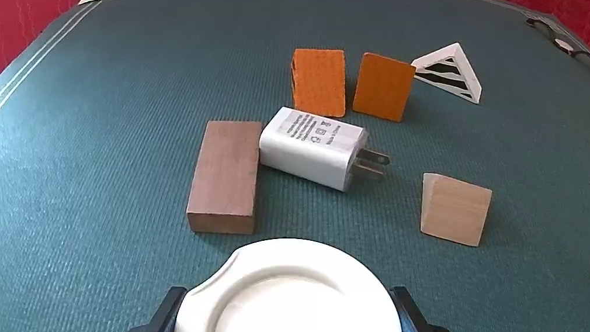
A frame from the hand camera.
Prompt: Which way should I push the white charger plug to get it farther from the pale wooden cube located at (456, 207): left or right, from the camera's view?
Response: left

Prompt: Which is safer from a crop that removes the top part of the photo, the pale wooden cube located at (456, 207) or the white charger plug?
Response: the pale wooden cube

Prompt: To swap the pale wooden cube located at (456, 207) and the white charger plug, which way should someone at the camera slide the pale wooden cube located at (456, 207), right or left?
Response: left

